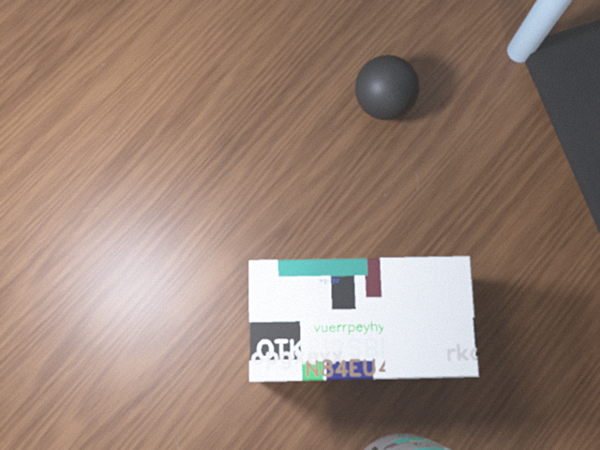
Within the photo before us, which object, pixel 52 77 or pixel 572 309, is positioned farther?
pixel 52 77

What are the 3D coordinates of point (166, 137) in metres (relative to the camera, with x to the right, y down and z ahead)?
(-0.092, -0.060, 0.472)

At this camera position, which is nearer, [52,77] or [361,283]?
[361,283]

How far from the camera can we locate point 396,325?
372 mm

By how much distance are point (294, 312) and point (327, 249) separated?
0.296 feet

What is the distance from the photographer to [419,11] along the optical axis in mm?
494

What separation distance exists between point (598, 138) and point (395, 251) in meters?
0.157

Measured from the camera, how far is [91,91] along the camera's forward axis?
47.9 centimetres

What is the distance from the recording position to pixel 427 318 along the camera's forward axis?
373 mm

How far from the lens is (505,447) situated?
1.406 ft

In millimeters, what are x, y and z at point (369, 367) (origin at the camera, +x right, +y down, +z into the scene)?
(37, 76, 367)

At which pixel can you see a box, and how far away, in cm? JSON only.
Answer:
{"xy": [362, 319], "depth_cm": 37.3}

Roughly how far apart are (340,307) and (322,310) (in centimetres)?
1.0

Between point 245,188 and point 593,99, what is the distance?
24.4 cm

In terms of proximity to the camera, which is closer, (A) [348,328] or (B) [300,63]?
(A) [348,328]

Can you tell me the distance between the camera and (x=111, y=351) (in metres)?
0.440

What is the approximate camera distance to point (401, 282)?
37.7cm

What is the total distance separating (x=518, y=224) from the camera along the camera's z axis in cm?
46.0
